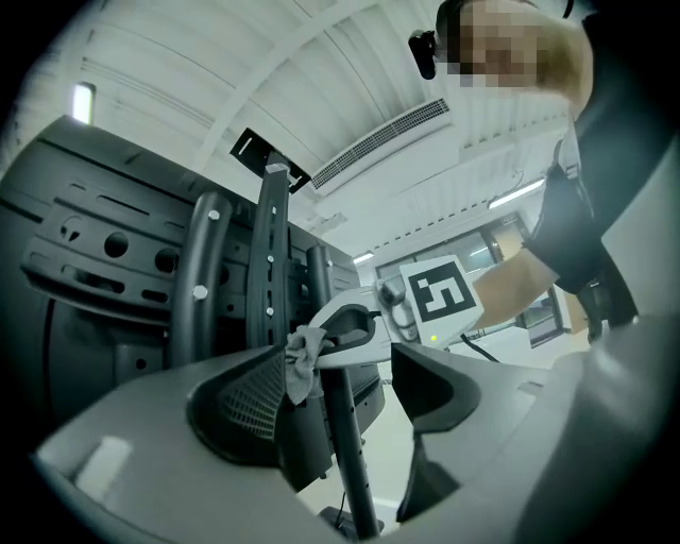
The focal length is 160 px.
Query: Where along the depth axis is the spot at pixel (387, 153), counting from the camera?
Result: 1.21 metres
Query: Depth-wise, the cloth located at (303, 360) or the spot at pixel (317, 227): which comes first?
Result: the cloth located at (303, 360)
Query: What's the range from the camera to the spot at pixel (449, 244)?
Result: 3.20 metres
Query: What's the range from the camera to the spot at pixel (386, 320)?
Result: 0.17 metres
Query: Report the depth value at the spot at pixel (373, 265).
Result: 4.01 metres
Query: What's the depth to the spot at pixel (285, 194)?
Result: 0.35 metres
Query: If I drew a straight line from the spot at pixel (449, 244) to the cloth located at (303, 360), how long would it be?
Result: 4.04 metres
Query: How much is the distance from the spot at pixel (317, 227) to the spot at pixel (373, 265)?
Result: 1.98 metres
